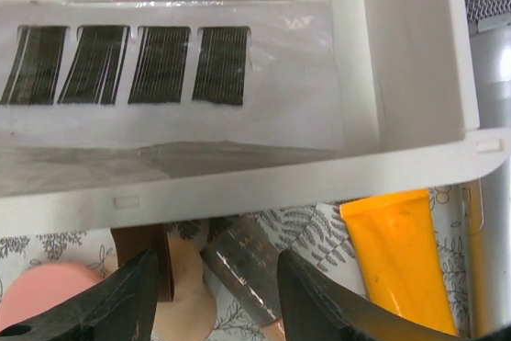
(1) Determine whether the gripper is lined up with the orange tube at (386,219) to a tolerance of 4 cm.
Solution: no
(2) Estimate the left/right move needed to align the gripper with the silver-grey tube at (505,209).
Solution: 129 mm right
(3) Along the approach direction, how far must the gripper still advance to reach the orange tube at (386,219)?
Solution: 41 mm
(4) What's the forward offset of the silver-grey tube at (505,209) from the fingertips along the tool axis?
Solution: 31 mm
